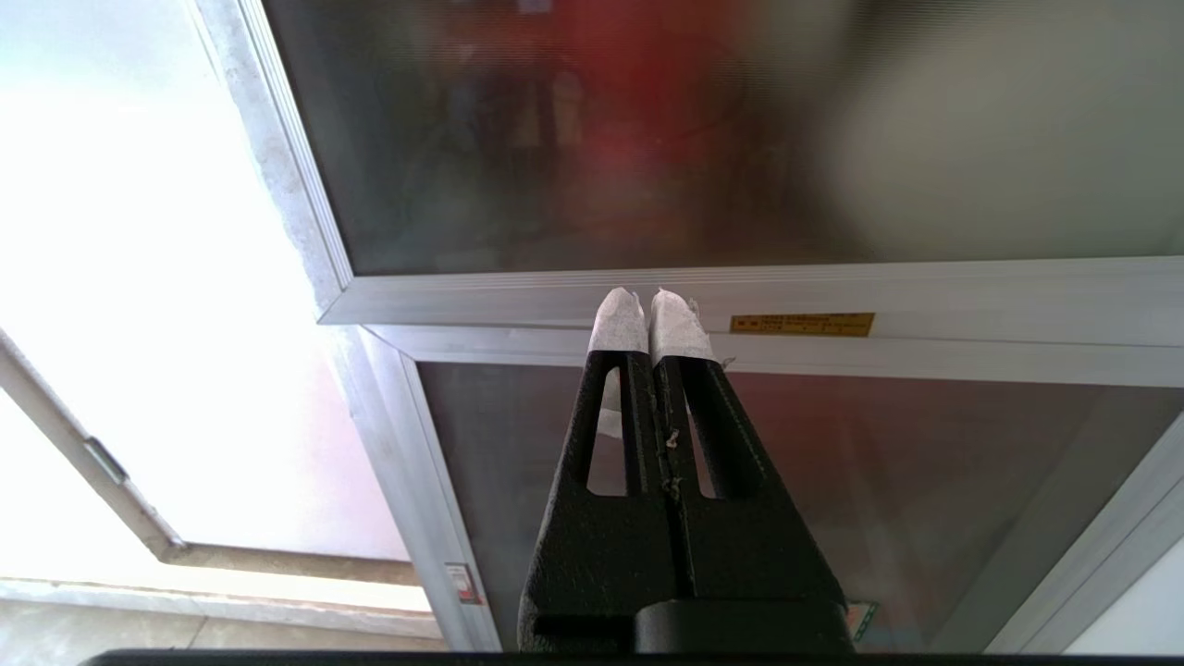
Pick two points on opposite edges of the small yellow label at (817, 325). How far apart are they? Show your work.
True size ≈ 8.7 cm
Opposite edges: (731, 325), (871, 325)
Apparent size = 871 − 731 = 140 px
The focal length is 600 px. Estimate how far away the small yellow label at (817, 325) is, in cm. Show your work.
Depth = focal length × true size / apparent size = 600 × 8.7 / 140 = 37.3 cm
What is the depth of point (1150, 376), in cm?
37.0
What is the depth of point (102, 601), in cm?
120.0
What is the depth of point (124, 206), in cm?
64.6
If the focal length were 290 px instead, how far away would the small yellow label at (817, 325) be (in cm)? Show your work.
Depth = focal length × true size / apparent size = 290 × 8.7 / 140 = 18.0 cm
